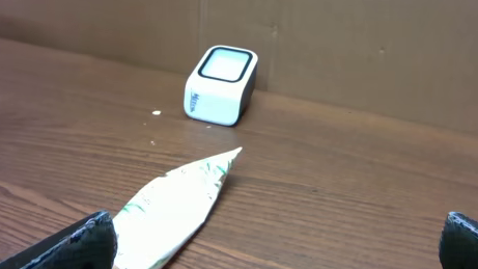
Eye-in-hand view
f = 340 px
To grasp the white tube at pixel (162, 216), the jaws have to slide left.
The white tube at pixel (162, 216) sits 29.3 cm from the camera.
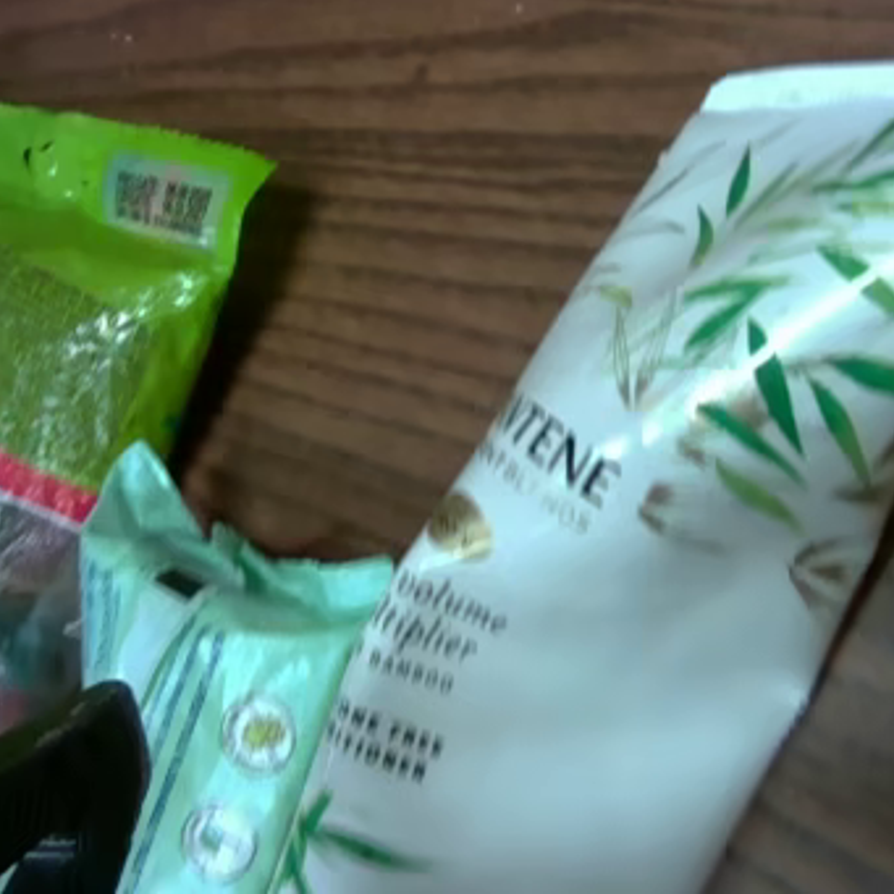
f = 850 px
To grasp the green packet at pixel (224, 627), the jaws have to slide left.
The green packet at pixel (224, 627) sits 13.9 cm from the camera.
